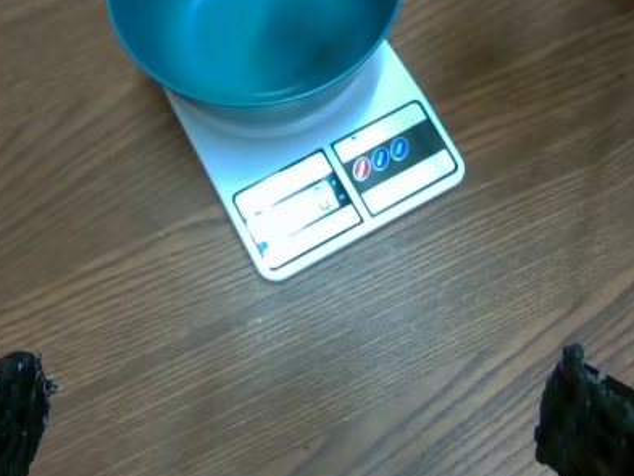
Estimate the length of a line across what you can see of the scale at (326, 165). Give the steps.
Actual size ≈ 15.1 cm
Opposite edges: (217, 189), (416, 87)
Size in the image = √((416 − 217)² + (189 − 87)²) = 224 px
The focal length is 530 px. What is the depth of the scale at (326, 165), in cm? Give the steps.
Distance = focal length × actual size ÷ size in the image = 530 × 15.1 ÷ 224 = 35.7 cm
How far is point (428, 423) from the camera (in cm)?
31.9
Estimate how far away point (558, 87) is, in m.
0.378
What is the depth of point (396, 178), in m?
0.346
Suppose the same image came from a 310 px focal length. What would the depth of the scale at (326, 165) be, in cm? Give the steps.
Distance = focal length × actual size ÷ size in the image = 310 × 15.1 ÷ 224 = 20.9 cm
